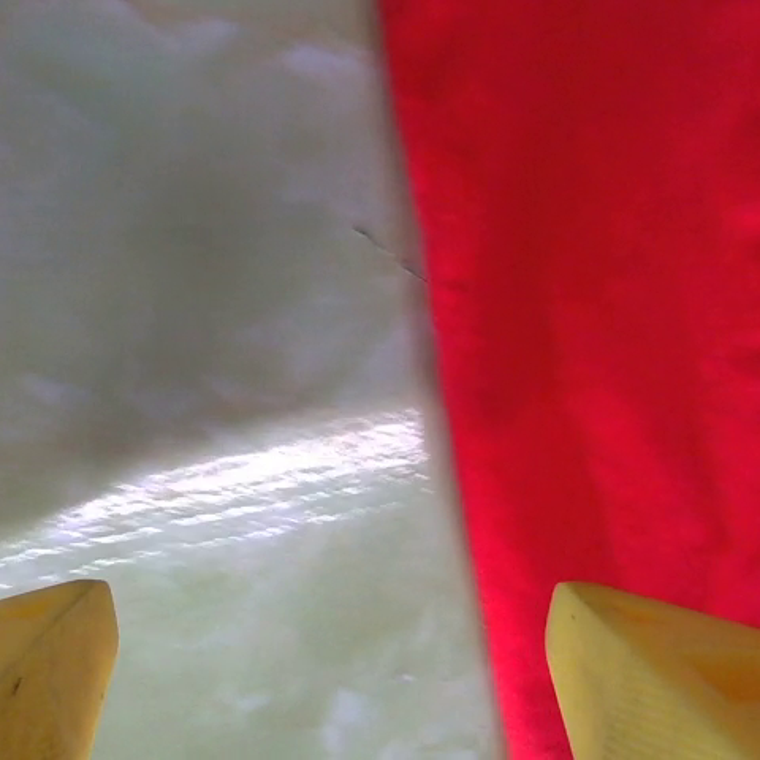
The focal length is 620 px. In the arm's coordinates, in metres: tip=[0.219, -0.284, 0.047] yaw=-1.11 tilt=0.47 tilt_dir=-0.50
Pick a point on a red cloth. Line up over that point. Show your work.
Red cloth: pixel (610, 198)
Spot straight below the gripper: (267, 488)
Error right in the picture: about 0.076 m
Error up in the picture: about 0.057 m
Picture right, in the arm's axes = (cos(yaw), sin(yaw)) = (cos(-1.11), sin(-1.11)) = (0.445, -0.896)
Picture up, in the arm's axes = (-sin(yaw), cos(yaw)) = (0.896, 0.445)
Move = error right * picture right + error up * picture up = 0.076 * (0.445, -0.896) + 0.057 * (0.896, 0.445) = (0.085, -0.043) m
Goal = tip + move = (0.219, -0.284) + (0.085, -0.043) = (0.304, -0.327) m
Distance to move = sqrt(0.085^2 + (-0.043)^2) = 0.095 m
Lined up before moving (within 0.02 m)? 0.095 >= 0.02, so no
